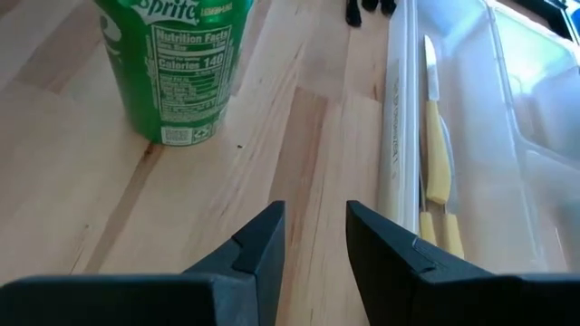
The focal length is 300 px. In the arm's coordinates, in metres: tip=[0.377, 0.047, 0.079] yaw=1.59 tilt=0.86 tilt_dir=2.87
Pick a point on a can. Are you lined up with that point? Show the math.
Can: pixel (172, 67)
Going straight down, the gripper lands at: (260, 252)
Gap right in the image ≈ -0.061 m
Gap up in the image ≈ 0.059 m
Image right, in the arm's axes = (cos(yaw), sin(yaw)) = (cos(1.59), sin(1.59)) = (-0.019, 1.000)
Image up, in the arm's axes = (-sin(yaw), cos(yaw)) = (-1.000, -0.019)
Move = gap right × image right + gap up × image up = -0.061 × (-0.019, 1.000) + 0.059 × (-1.000, -0.019) = (-0.058, -0.062) m
Target = tip + move = (0.377, 0.047) + (-0.058, -0.062) = (0.319, -0.015) m
Distance to move = √((-0.058)² + (-0.062)²) = 0.085 m
Lined up (within 0.02 m)? 0.085 ≥ 0.02, so no
